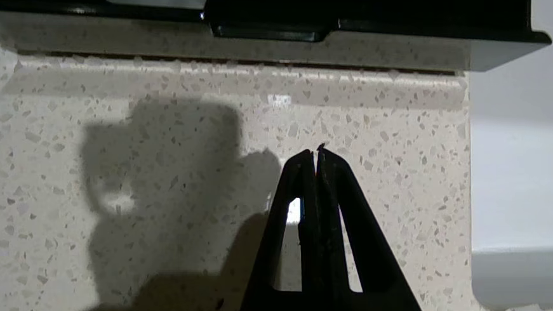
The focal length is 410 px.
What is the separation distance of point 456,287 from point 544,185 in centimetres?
20.5

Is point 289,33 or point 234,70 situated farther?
point 234,70

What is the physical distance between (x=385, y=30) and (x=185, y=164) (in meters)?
0.104

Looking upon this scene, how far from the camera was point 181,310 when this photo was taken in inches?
7.37

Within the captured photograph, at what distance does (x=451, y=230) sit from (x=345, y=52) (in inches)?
4.06

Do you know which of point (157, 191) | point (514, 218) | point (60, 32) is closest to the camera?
point (60, 32)

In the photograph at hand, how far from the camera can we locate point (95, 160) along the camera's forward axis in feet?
0.621

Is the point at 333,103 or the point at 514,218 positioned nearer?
the point at 333,103

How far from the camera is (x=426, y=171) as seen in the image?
0.207 meters

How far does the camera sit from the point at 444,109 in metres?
0.211

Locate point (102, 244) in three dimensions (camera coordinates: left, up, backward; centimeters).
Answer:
(7.9, -4.1, -18.6)

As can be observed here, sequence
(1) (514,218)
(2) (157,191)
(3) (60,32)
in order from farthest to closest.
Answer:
(1) (514,218), (2) (157,191), (3) (60,32)

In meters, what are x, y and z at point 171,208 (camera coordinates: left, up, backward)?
(0.049, -0.025, -0.191)

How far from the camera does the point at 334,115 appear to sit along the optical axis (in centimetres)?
20.5

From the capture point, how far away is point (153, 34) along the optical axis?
16.3cm

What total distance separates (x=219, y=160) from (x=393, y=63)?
0.303 feet

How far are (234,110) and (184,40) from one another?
4.2cm

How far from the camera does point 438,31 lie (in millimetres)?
159

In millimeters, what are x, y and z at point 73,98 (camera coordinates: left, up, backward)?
(92, 26, -191)

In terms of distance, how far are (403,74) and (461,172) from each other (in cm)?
5.8

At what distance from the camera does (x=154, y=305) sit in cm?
18.6

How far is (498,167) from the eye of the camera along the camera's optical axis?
34.6 centimetres

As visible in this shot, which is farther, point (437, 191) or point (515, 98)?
point (515, 98)
